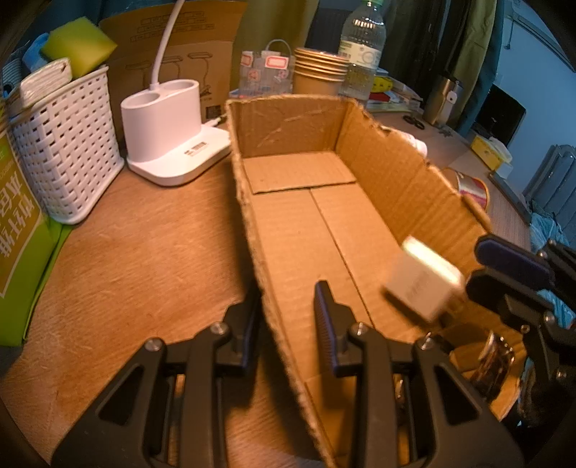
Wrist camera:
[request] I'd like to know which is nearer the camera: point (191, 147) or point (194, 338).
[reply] Point (194, 338).
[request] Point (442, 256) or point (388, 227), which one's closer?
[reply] Point (442, 256).
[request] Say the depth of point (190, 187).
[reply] 0.18m.
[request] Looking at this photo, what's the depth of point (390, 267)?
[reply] 0.15m.
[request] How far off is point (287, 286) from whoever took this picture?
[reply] 0.13m.
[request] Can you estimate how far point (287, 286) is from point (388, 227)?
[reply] 0.10m.
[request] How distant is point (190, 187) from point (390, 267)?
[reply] 0.18m.
